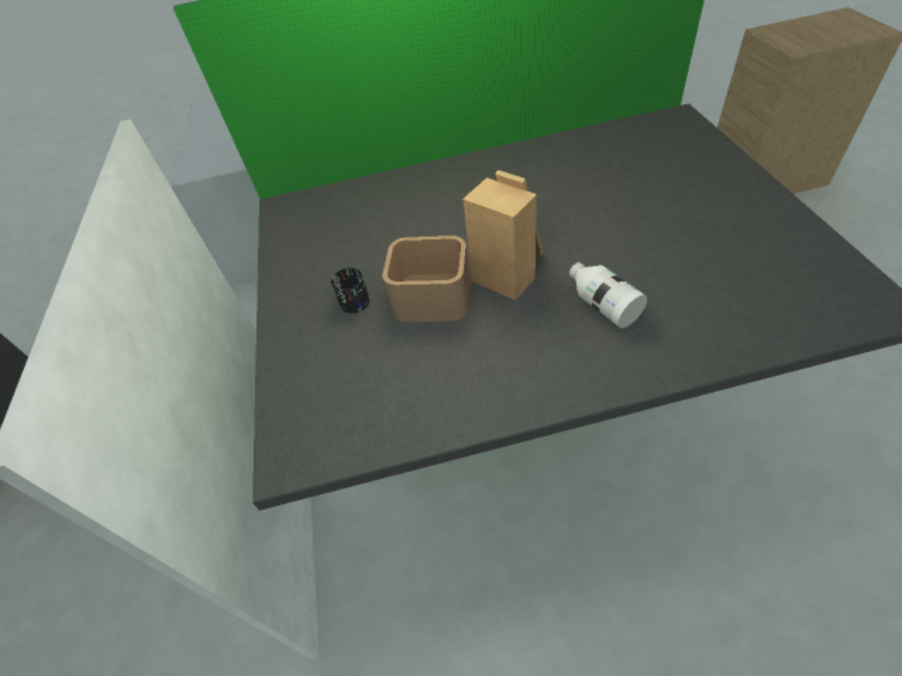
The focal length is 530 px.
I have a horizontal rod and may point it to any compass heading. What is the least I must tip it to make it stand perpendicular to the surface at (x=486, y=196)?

~90°

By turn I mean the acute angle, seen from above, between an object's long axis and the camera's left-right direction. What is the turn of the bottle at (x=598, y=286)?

~55°

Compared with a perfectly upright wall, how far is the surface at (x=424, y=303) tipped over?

~0°

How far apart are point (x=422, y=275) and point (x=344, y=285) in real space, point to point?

~14.9 centimetres

